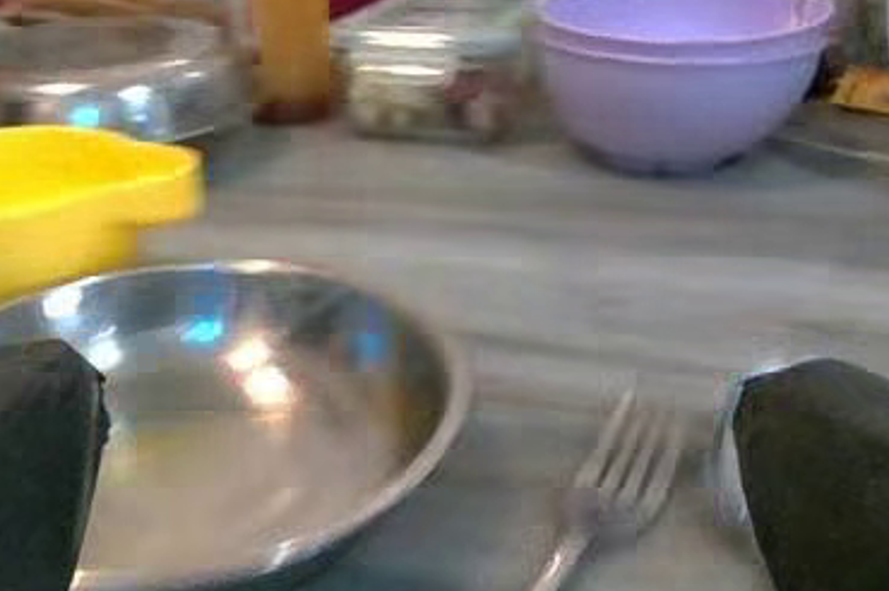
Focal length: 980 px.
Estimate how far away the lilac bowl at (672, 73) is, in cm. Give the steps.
Real size ≈ 12.3 cm
Edge pixels: (541, 73), (813, 73)
Apparent size = 813 - 541 = 272 px
Distance = focal length * real size / apparent size = 980 * 12.3 / 272 = 44.3 cm
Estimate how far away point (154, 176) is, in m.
0.316
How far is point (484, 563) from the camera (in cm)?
23.4
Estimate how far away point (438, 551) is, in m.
0.239
